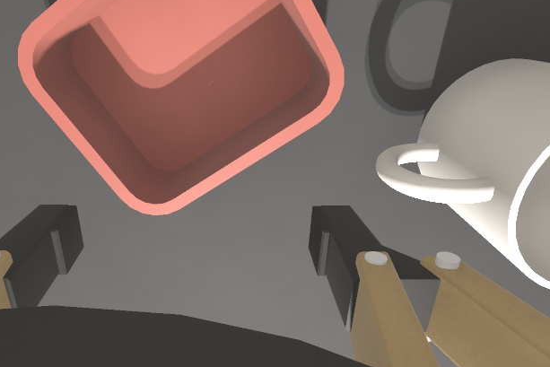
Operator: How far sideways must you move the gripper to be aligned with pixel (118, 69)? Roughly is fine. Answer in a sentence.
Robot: To line the gripper up with pixel (118, 69), it needs to move 5 centimetres to the left.
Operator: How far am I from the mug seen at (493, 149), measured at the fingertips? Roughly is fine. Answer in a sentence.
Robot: Measured from the fingertips, the mug seen at (493, 149) is 13 centimetres away.
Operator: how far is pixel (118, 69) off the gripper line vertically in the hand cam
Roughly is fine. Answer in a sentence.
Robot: The gripper's vertical error to pixel (118, 69), expressed in its own frame, is 3 centimetres up.
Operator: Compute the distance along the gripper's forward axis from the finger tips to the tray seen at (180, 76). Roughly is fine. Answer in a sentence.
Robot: Depth-wise, along the approach, the tray seen at (180, 76) lies in front of the fingers by 12 centimetres.
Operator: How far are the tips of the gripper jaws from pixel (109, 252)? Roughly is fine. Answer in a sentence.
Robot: The Euclidean distance from the gripper fingertips to pixel (109, 252) is 17 centimetres.
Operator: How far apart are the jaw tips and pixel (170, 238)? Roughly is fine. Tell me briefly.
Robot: The distance from the fingertips to pixel (170, 238) is 15 centimetres.
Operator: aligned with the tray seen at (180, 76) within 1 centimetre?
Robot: no
